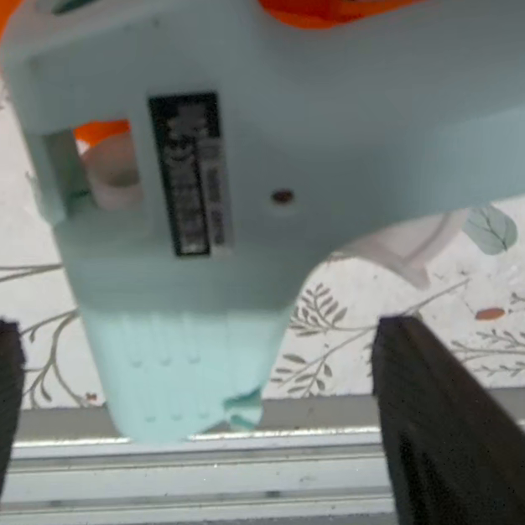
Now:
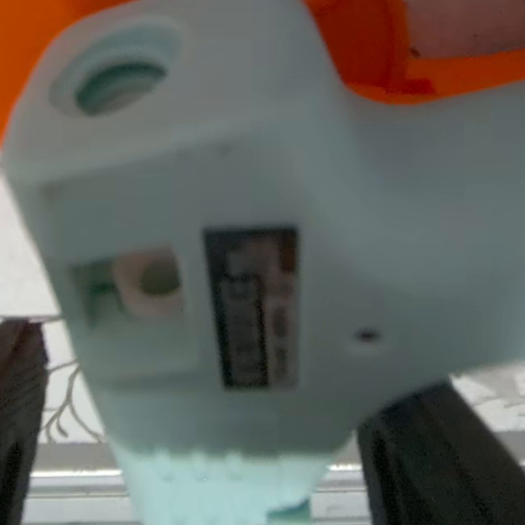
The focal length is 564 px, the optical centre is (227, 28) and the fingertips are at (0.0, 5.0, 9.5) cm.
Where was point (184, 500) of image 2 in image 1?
[153, 394]
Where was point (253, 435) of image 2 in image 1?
[202, 298]
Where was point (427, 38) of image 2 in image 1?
out of view
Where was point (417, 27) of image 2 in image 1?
out of view
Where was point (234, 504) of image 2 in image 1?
[196, 400]
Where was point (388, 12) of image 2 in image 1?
out of view
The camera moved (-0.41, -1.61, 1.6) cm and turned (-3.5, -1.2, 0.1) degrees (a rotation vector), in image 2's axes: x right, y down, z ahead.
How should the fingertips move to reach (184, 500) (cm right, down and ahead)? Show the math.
Match in image 1: (153, 394)
Lens distortion: small
With the camera's turn undone = (153, 394) rotated by (3.5, 1.2, -0.1) degrees = (168, 346)
Shift in y = 346 - 500 = -154 px
Pixels from centre = 346 - 28 = 318 px
Depth = (focal length * move down - pixels from centre * move ahead) / shift = (564 * (-1.61) - 318 * 1.6) / (-154) = (-908.04 - 508.8) / (-154) = -1416.84 / (-154) = 9.2 cm
Right of the camera ≈ -0.7 cm
Down from the camera ≈ 7.2 cm
Offset = (right, down, depth) - fingertips = (-0.7, 7.2, 9.2) - (0.0, 5.0, 9.5) = (-0.7, 2.2, -0.3) cm
Between the fingers? no
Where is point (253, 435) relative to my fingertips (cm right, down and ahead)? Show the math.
Match in image 1: (202, 298)
Lens distortion: small
With the camera's turn undone = (202, 298) rotated by (3.5, 1.2, -0.1) degrees = (215, 257)
Shift in y = 257 - 435 = -178 px
Pixels from centre = 257 - 28 = 229 px
Depth = (focal length * move down - pixels from centre * move ahead) / shift = (564 * (-1.61) - 229 * 1.6) / (-178) = (-908.04 - 366.4) / (-178) = -1274.44 / (-178) = 7.2 cm
Right of the camera ≈ 0.3 cm
Down from the camera ≈ 4.8 cm
Offset = (right, down, depth) - fingertips = (0.3, 4.8, 7.2) - (0.0, 5.0, 9.5) = (0.3, -0.2, -2.3) cm
Between the fingers? maybe
